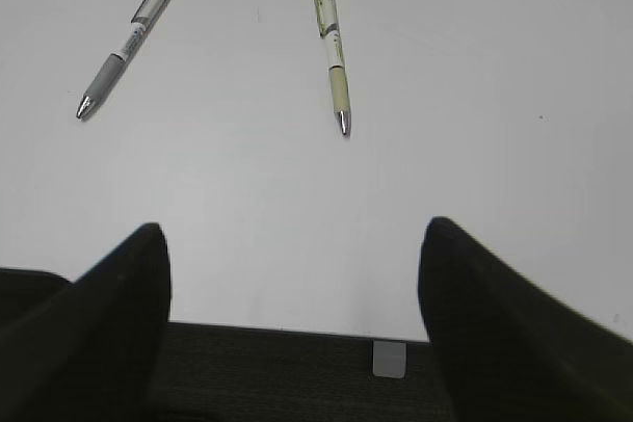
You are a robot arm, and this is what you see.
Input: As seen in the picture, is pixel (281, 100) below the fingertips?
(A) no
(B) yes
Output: A
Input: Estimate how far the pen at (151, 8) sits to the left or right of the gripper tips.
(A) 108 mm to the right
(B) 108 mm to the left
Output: B
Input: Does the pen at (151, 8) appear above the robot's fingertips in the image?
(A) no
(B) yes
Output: B
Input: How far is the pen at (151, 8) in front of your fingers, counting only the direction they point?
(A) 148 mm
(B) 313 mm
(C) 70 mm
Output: B
